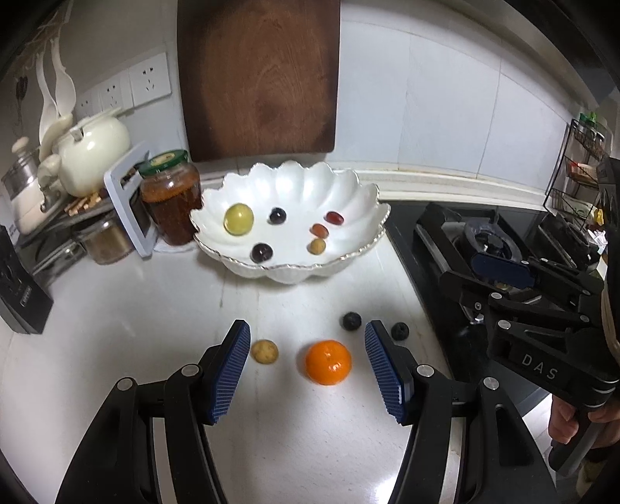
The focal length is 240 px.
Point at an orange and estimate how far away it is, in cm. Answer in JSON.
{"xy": [328, 361], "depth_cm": 20.4}
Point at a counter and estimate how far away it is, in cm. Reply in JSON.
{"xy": [116, 317], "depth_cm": 26.2}
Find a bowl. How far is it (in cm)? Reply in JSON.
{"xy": [371, 216], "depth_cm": 34.9}
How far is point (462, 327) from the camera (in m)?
0.250
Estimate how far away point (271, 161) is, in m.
0.439
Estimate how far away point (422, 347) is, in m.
0.242
